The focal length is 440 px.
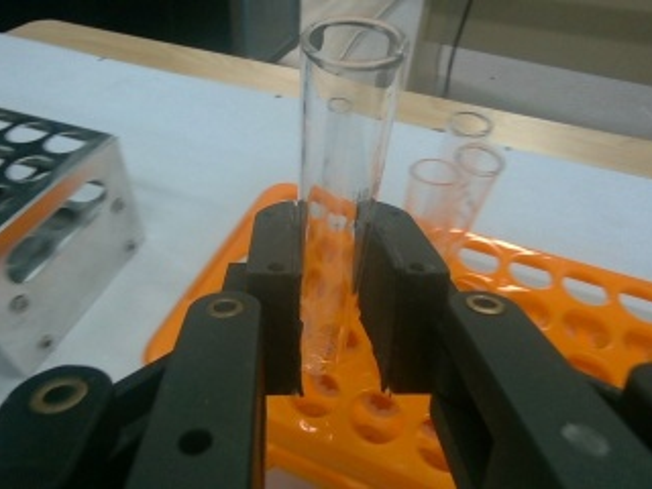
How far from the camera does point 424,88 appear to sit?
1.56 m

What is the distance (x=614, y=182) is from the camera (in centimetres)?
34.0

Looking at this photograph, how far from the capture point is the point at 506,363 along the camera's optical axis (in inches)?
2.46

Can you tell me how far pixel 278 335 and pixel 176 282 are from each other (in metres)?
0.18

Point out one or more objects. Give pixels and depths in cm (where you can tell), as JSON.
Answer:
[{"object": "orange rack", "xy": [569, 306], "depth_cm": 19.1}, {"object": "clear glass test tube", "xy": [345, 153]}]

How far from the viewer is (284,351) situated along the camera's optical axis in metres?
0.08

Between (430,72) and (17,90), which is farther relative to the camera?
(430,72)

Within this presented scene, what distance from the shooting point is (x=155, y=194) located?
0.30m

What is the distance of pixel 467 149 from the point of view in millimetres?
330

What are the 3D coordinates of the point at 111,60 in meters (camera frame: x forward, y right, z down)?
(0.439, -0.221, -0.189)

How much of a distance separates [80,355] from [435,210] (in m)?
0.18

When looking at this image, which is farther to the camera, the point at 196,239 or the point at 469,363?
the point at 196,239

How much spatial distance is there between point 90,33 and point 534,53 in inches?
48.86

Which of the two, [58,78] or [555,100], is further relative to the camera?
[555,100]

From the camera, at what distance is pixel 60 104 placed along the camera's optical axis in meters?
0.37

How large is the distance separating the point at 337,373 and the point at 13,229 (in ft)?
0.46

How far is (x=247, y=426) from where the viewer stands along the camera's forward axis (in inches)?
1.99

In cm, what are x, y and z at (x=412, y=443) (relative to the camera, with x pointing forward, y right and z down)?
(14.5, 2.8, 6.4)
